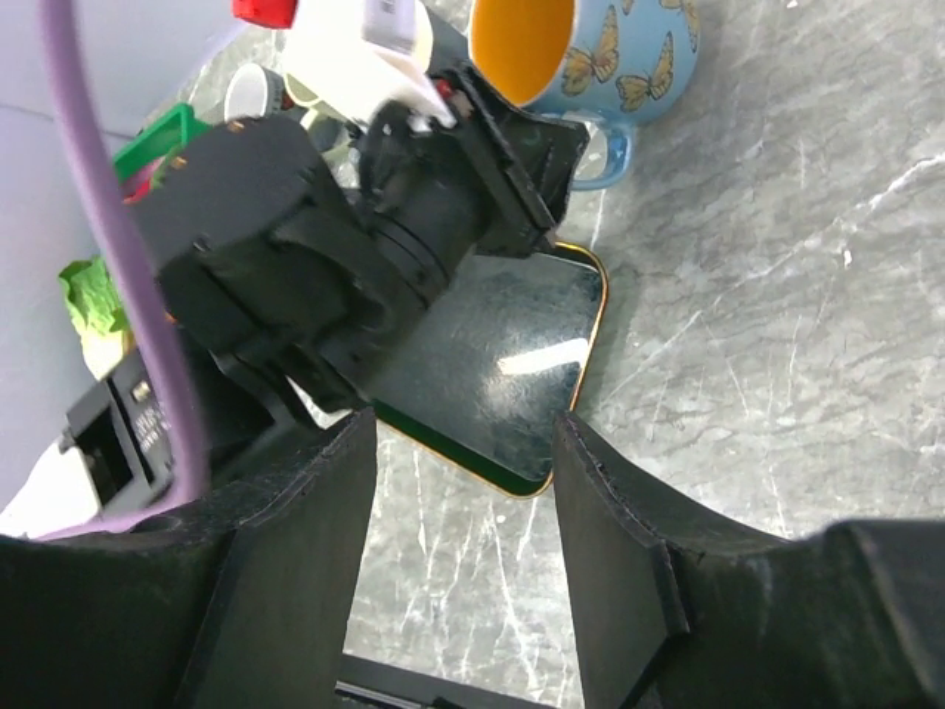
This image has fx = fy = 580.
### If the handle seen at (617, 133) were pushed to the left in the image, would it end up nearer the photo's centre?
yes

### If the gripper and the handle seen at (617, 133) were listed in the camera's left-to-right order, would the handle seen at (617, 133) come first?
no

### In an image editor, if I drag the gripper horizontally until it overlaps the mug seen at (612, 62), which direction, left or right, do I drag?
right

